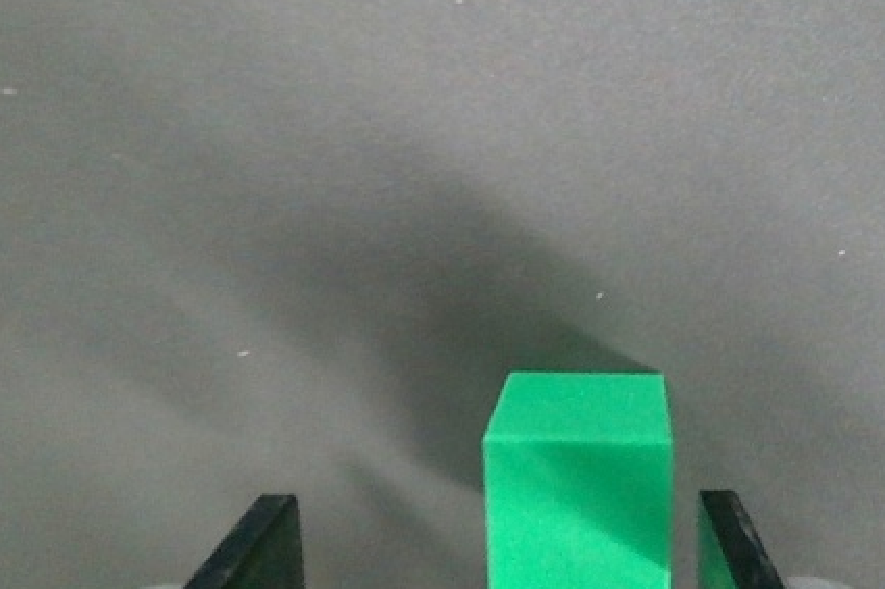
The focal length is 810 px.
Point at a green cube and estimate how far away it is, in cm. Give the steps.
Pixel: (577, 490)
Endpoints: (484, 489), (671, 489)
Size in pixels = 671 - 484 = 187 px
Physical size: about 3.4 cm
Depth = focal length * physical size / size in pixels = 810 * 3.4 / 187 = 14.7 cm
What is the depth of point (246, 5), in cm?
16.7
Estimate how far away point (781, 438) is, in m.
0.180
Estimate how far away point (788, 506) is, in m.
0.183
